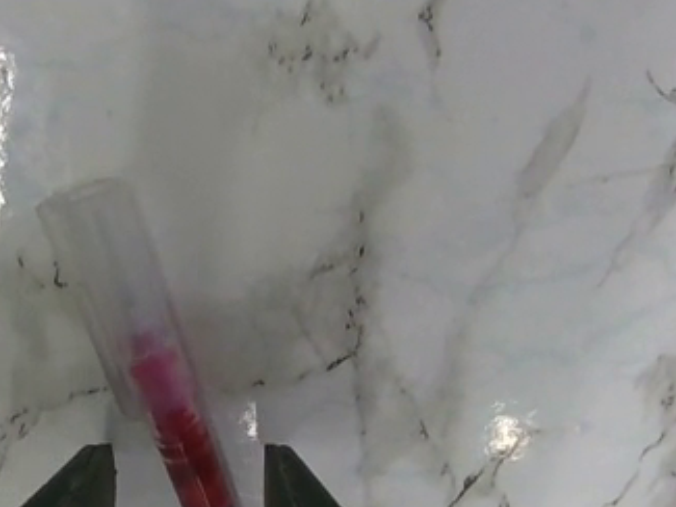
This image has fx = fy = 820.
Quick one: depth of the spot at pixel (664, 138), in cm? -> 14.4 centimetres
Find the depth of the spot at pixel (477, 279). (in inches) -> 5.8 inches
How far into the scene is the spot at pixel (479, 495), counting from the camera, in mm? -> 164 millimetres
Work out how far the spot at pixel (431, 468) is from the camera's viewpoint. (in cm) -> 16.0 centimetres
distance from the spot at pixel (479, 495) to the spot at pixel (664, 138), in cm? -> 7.3 centimetres
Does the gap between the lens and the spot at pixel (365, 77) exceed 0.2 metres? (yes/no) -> no
